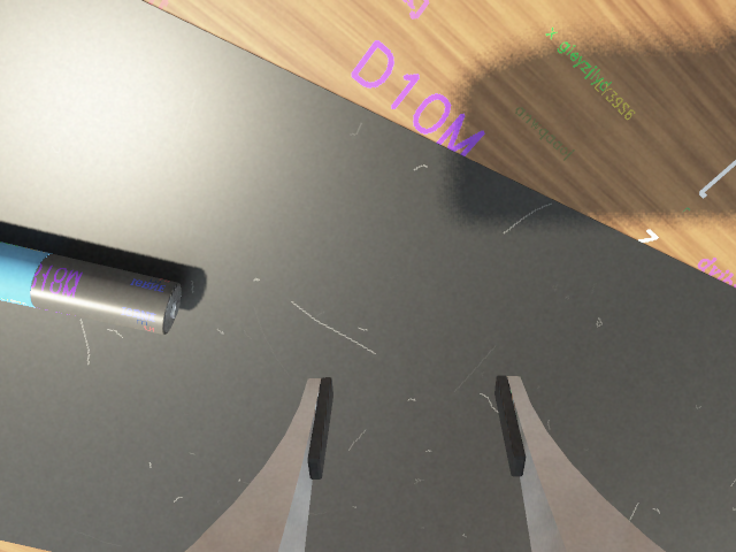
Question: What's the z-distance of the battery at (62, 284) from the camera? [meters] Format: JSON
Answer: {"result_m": 0.18}

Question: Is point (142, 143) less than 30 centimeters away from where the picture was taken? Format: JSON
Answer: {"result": true}

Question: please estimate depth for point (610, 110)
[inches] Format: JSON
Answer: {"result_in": 6}

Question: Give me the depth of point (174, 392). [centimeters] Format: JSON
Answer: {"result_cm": 23}

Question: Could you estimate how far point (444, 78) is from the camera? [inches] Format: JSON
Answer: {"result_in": 6}

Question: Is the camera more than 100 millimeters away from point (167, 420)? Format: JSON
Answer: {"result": true}

